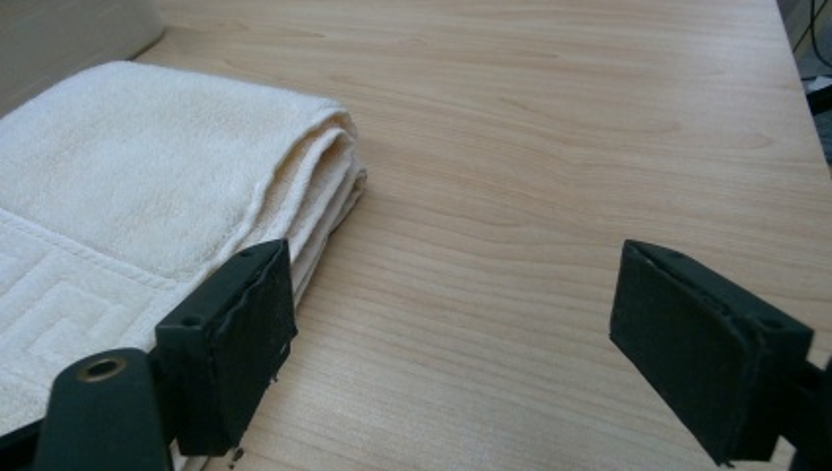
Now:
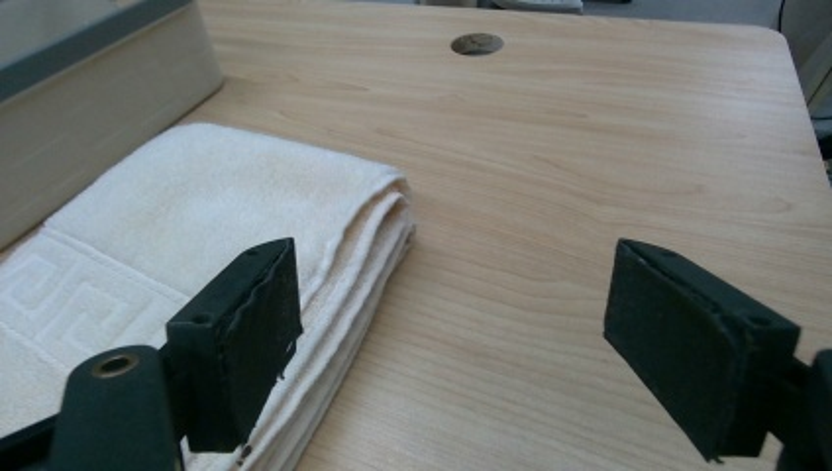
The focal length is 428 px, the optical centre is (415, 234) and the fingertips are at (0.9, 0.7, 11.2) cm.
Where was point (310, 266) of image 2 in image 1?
[236, 209]
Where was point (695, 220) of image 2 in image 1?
[671, 159]
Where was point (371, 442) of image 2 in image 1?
[311, 405]
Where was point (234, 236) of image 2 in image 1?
[150, 181]
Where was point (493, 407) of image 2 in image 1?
[447, 361]
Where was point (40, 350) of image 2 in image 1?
out of view
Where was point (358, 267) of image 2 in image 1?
[292, 211]
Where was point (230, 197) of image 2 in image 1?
[148, 138]
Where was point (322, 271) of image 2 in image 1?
[250, 216]
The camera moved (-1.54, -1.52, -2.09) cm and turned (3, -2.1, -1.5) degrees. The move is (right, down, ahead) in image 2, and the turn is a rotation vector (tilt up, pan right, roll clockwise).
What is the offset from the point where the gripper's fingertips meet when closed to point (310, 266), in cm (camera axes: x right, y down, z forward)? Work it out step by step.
Match in image 1: (236, 209)
Lens distortion: small
Without the rotation = (236, 209) rotated by (-3, 2.1, 1.5) degrees = (255, 227)
Shift in x = 255 - 310 = -55 px
Pixels from centre = 255 - 415 = -160 px
Depth = (focal length * move right - pixels from centre * move ahead) / shift = (428 * (-1.54) - (-160) * (-2.09)) / (-55) = (-659.12 - 334.4) / (-55) = -993.52 / (-55) = 18.1 cm
Right of the camera = (x - centre x) * depth / focal length = (310 - 415) * 18.1 / 428 = -4.4 cm
Down from the camera = (y - centre y) * depth / focal length = (266 - 234) * 18.1 / 428 = 1.4 cm
Offset = (right, down, depth) - fingertips = (-4.4, 1.4, 18.1) - (0.9, 0.7, 11.2) = (-5.3, 0.7, 6.9) cm
Would closing now pinch that exact spot? no
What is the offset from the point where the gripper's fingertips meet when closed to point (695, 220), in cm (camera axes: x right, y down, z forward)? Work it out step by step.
Match in image 1: (671, 159)
Lens distortion: small
Without the rotation = (671, 159) rotated by (-3, 2.1, 1.5) degrees = (692, 187)
Shift in y = 187 - 220 = -33 px
Pixels from centre = 187 - 234 = -47 px
Depth = (focal length * move down - pixels from centre * move ahead) / shift = (428 * (-1.52) - (-47) * (-2.09)) / (-33) = (-650.56 - 98.23) / (-33) = -748.79 / (-33) = 22.7 cm
Right of the camera ≈ 15.0 cm
Down from the camera ≈ -0.8 cm
Offset = (right, down, depth) - fingertips = (15.0, -0.8, 22.7) - (0.9, 0.7, 11.2) = (14.1, -1.5, 11.5) cm
Would closing now pinch that exact spot? no
